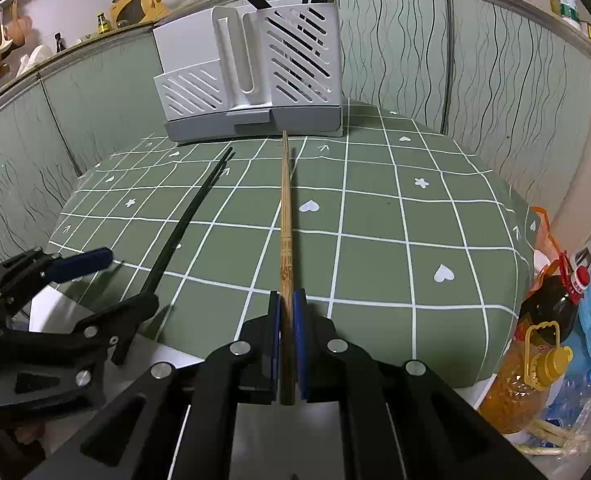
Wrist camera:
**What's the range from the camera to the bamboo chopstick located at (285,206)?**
The depth is 17.3 cm.

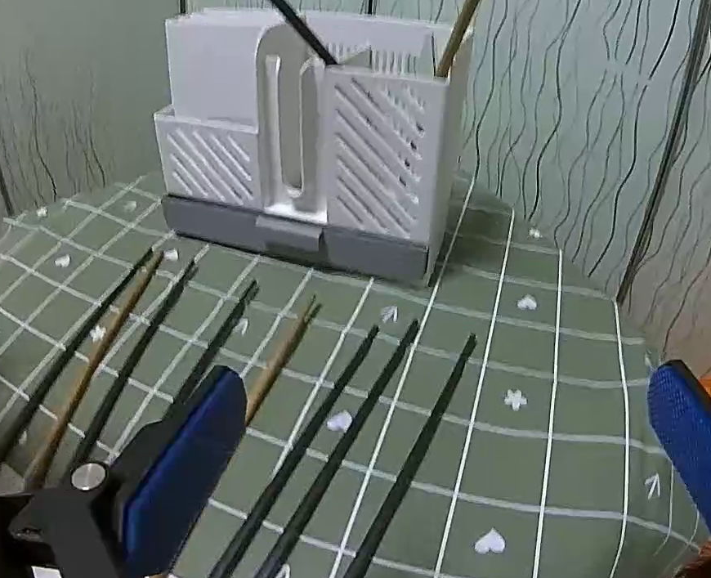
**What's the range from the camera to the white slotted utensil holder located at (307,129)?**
The depth is 33.6 cm.

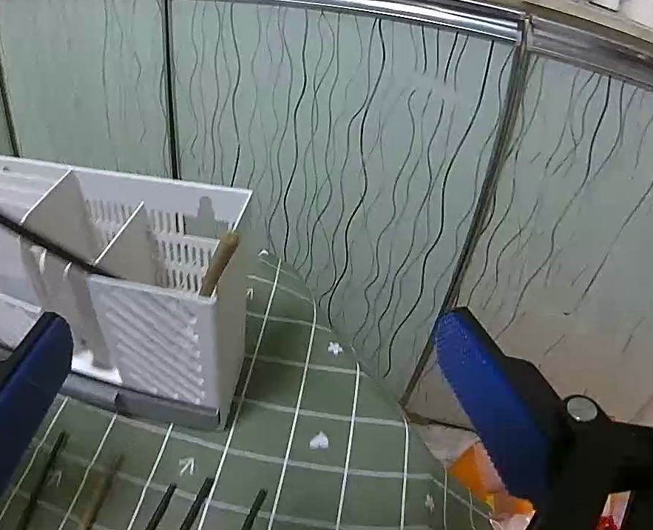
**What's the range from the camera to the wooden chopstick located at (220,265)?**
The depth is 24.7 cm.

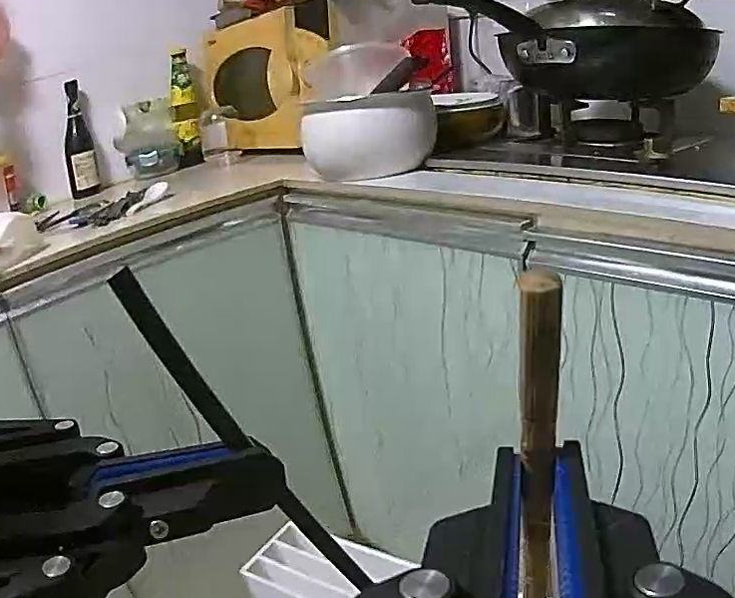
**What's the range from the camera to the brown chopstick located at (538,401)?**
The depth is 10.1 cm.

